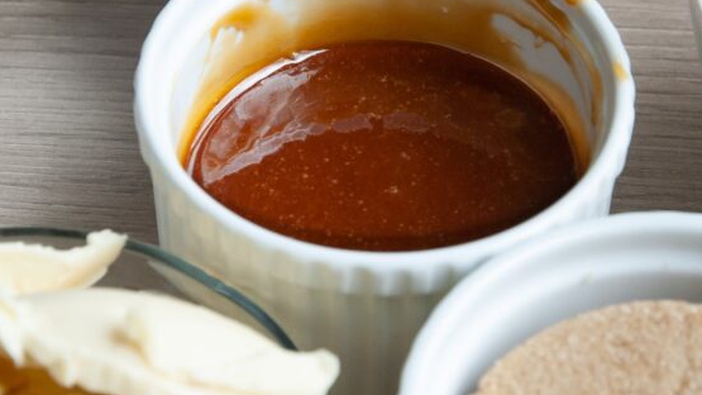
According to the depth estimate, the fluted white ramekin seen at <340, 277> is 0.420 metres from the camera.
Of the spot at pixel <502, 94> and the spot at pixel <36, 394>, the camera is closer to the spot at pixel <36, 394>.
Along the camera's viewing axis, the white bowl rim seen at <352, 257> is 0.418 metres out.
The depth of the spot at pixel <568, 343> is 0.409 metres.
